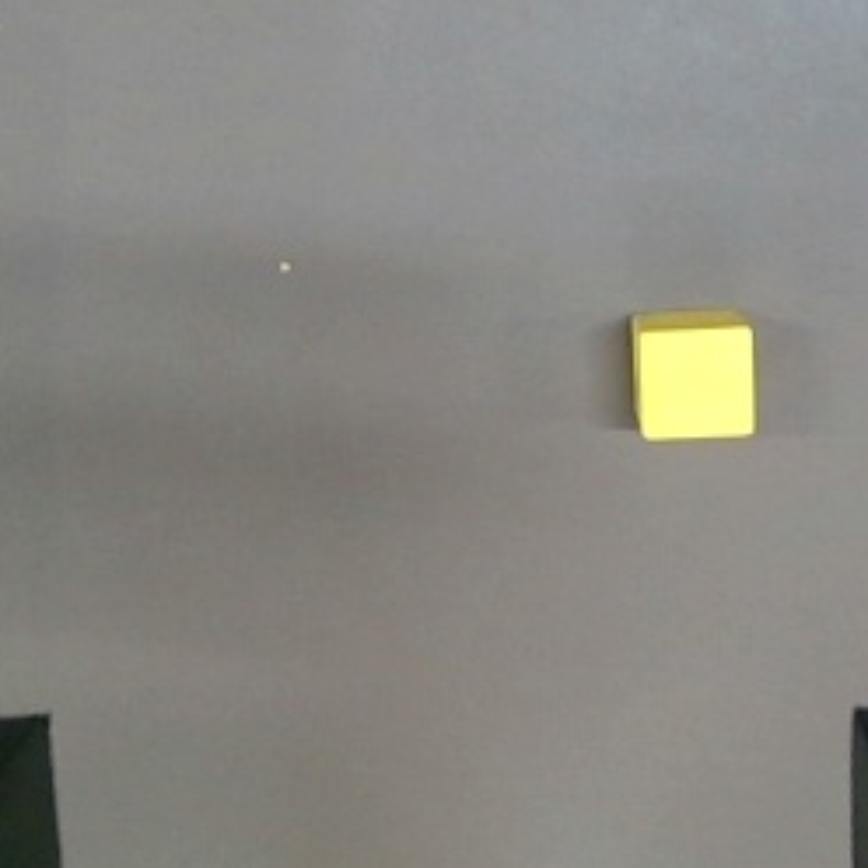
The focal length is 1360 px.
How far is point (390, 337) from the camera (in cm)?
64.2
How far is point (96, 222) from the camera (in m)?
0.636
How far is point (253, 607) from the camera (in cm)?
65.8
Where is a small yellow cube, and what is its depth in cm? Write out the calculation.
Position in the image: (687, 351)
Edge pixels: (693, 309), (693, 439)
Span in pixels = 439 − 309 = 130 px
Actual span ≈ 5.8 cm
Depth = focal length × actual span / span in pixels = 1360 × 5.8 / 130 = 60.7 cm
